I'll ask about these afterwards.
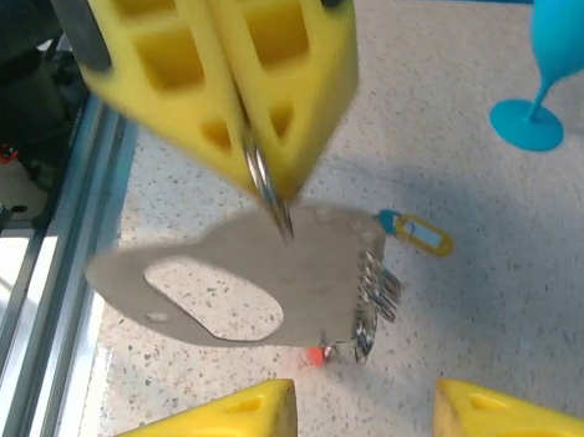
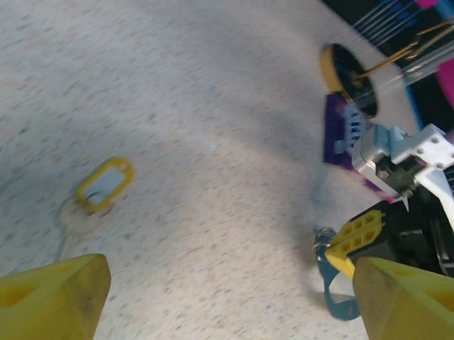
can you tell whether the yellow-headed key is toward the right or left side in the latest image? left
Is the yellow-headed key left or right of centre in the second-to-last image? right
